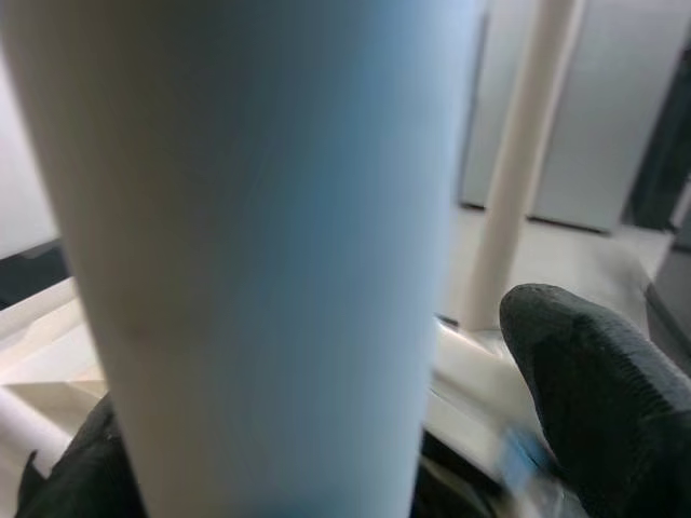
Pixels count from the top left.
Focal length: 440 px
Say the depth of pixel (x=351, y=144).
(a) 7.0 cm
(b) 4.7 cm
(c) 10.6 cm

b

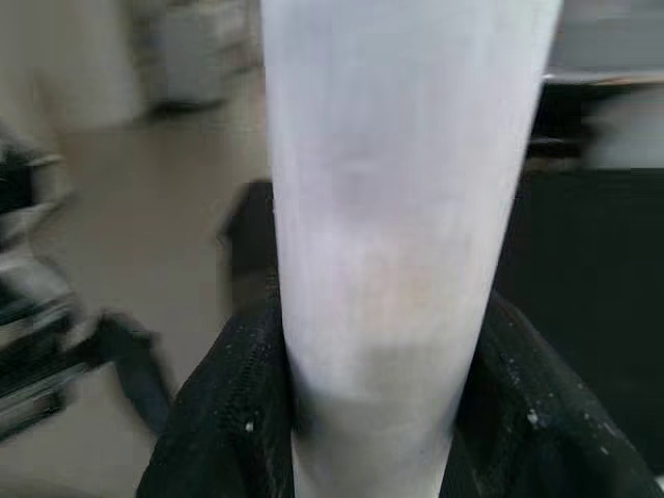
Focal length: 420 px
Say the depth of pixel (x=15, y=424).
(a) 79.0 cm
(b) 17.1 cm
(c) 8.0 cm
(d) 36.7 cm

b

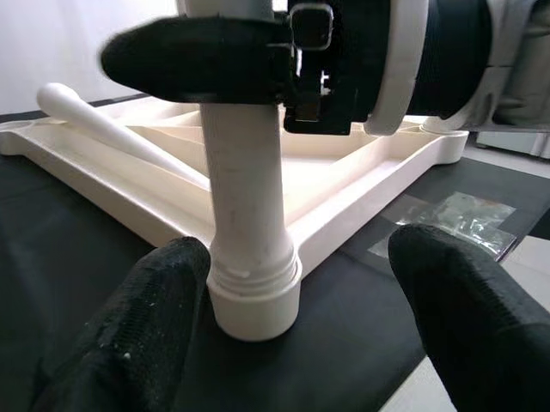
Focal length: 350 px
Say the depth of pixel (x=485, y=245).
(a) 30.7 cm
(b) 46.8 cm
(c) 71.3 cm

a

